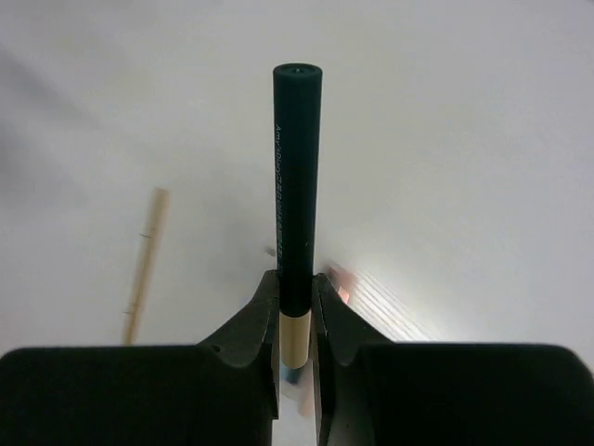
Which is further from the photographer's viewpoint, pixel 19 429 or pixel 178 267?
pixel 178 267

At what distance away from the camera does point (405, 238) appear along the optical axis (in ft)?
1.078

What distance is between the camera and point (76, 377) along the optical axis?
1.26 inches

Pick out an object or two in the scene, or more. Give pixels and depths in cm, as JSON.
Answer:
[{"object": "long tan wooden stick", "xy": [147, 264], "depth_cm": 34.4}, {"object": "dark green pencil", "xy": [297, 177], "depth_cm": 10.9}]

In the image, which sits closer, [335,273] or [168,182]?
[335,273]

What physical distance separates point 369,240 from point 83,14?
1.248ft

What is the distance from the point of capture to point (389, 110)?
0.344 meters

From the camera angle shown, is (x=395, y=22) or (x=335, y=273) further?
(x=395, y=22)

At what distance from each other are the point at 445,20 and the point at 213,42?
0.229 metres

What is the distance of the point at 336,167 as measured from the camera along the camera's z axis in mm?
341

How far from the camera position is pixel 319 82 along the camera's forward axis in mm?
95

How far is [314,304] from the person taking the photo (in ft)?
0.363

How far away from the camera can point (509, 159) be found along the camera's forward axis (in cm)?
33.0

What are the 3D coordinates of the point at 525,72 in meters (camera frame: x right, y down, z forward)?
(0.208, -0.145, 0.338)

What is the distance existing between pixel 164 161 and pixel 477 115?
0.300 metres

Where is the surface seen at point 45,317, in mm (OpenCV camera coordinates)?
(-247, 86, 346)

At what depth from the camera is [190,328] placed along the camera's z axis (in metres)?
0.334

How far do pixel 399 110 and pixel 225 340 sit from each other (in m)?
0.314
